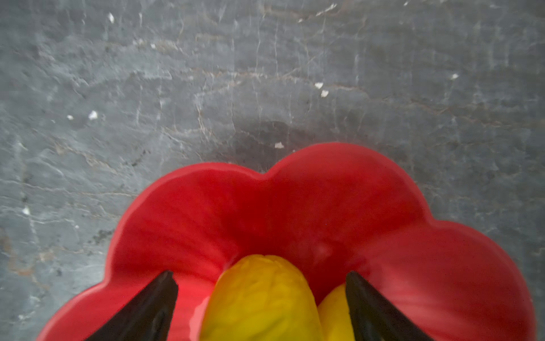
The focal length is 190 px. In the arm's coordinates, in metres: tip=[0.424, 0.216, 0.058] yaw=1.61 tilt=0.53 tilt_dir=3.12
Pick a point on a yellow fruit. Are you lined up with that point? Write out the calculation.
Yellow fruit: pixel (259, 304)
Where the gripper would land: (261, 278)
Error right in the image ≈ -0.001 m
Error up in the image ≈ -0.005 m
Image right, in the arm's axes = (cos(yaw), sin(yaw)) = (cos(1.61), sin(1.61)) = (-0.039, 0.999)
Image up, in the arm's axes = (-sin(yaw), cos(yaw)) = (-0.999, -0.039)
Move = error right · image right + error up · image up = -0.001 · (-0.039, 0.999) + (-0.005) · (-0.999, -0.039) = (0.005, -0.001) m
Target = tip + move = (0.424, 0.216) + (0.005, -0.001) = (0.429, 0.215) m
Length of the move = √(0.005² + (-0.001)²) = 0.005 m
Lined up (within 0.02 m)? 0.005 < 0.02, so yes
